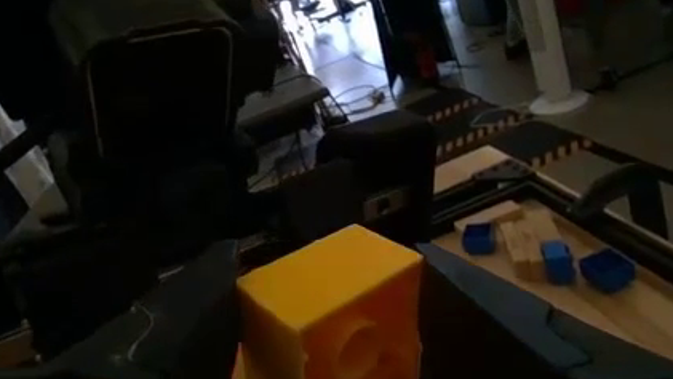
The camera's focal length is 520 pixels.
### What's the distance from my viewpoint to the surface at [507, 43]? In feet, please. Round it.
12 ft.

### I'm trying to figure out if the surface at [606, 74] or the surface at [645, 290] is closer to the camera. Which?
The surface at [645, 290].

### At what distance from the camera does the surface at [422, 59] appear? In feet, please. Round it.
12 ft.

### Check if the surface at [253, 10] is closer to camera than the surface at [656, 35].
Yes.

### How long would a straight line from the surface at [267, 221] to the surface at [507, 43] be? In feet, please. Round it.
13 ft.

